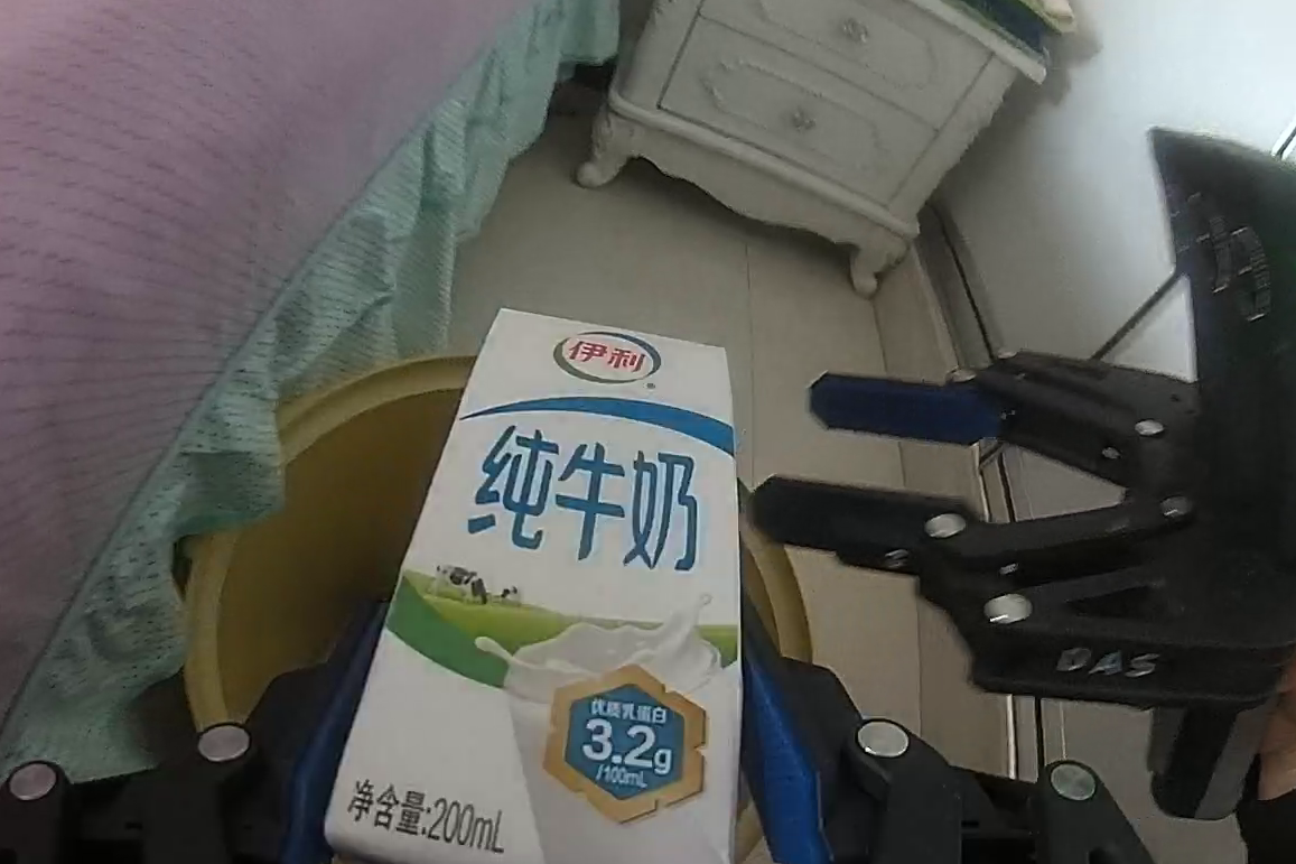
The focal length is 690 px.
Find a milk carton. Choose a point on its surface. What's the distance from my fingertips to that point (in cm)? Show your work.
Where the fingertips would meet: pixel (551, 618), depth ≈ 13.1 cm
Milk carton: pixel (546, 733), depth ≈ 8.0 cm
Ahead = object depth − fingertip depth = 8.0 − 13.1 = -5.1 cm
Right of the fingertips ≈ -0.1 cm
Down from the fingertips ≈ 0.2 cm
Total distance = √(ahead² + right² + down²) = √((-5.1)² + (-0.1)² + 0.2²) = 5.1 cm
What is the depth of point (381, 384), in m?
0.319
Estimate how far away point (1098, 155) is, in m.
0.572
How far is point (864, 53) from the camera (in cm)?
68.0
